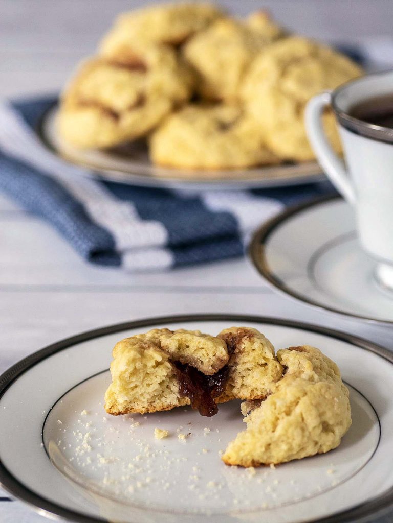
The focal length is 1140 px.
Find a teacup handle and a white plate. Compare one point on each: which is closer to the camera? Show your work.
Teacup handle: at (325, 147), depth ≈ 59.8 cm
White plate: at (166, 176), depth ≈ 66.3 cm
Comparison: 59.8 < 66.3
Closer to the camera: teacup handle
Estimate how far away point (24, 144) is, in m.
0.77
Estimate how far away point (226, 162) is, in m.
0.68
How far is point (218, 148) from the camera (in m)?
0.68
